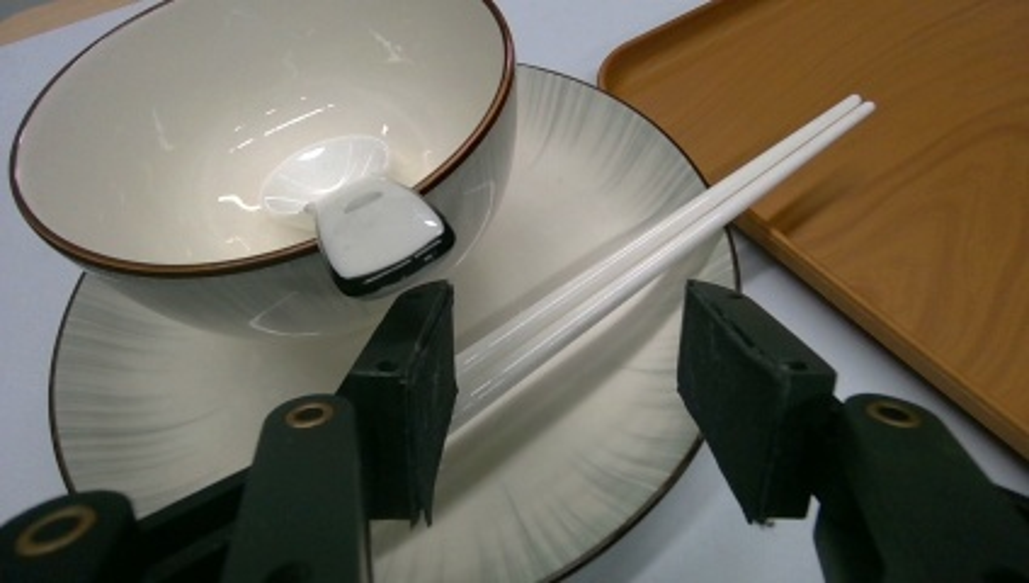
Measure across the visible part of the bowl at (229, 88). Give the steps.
True span ~ 10.5 cm
Opposite edges: (13, 167), (508, 167)
Apparent span = 508 - 13 = 495 px
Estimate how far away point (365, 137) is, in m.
0.17
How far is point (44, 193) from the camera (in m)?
0.11
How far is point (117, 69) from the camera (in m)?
0.14
